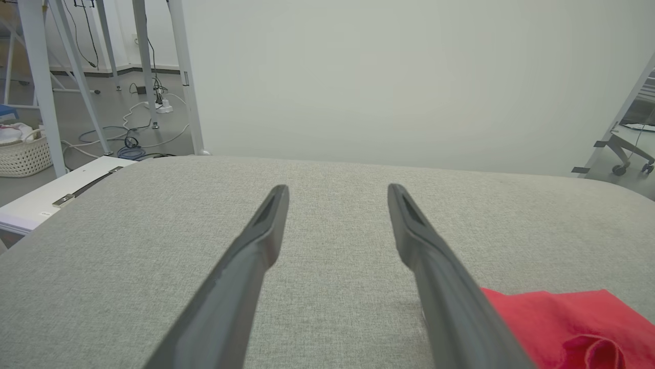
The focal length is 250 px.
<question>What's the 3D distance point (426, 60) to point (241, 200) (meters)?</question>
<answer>0.533m</answer>
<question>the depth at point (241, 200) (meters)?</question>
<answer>0.337m</answer>
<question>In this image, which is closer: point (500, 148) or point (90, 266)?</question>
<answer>point (90, 266)</answer>
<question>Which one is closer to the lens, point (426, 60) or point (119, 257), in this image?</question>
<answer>point (119, 257)</answer>
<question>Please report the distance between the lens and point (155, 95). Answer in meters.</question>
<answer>1.737m</answer>
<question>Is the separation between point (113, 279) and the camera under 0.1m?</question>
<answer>no</answer>
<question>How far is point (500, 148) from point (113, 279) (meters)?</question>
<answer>0.873m</answer>
